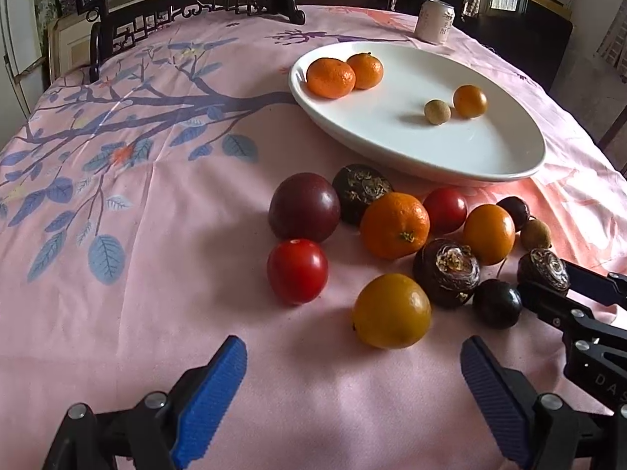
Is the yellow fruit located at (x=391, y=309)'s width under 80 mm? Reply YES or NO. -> YES
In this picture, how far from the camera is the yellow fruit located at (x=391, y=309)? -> about 133 mm
